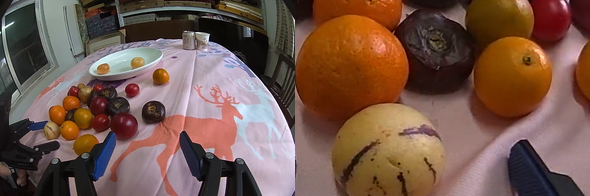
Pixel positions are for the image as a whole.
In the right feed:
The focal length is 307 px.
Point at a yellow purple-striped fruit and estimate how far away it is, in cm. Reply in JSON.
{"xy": [387, 157], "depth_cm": 9.3}
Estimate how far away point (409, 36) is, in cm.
14.4
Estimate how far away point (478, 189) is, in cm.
10.5
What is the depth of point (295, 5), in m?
0.171
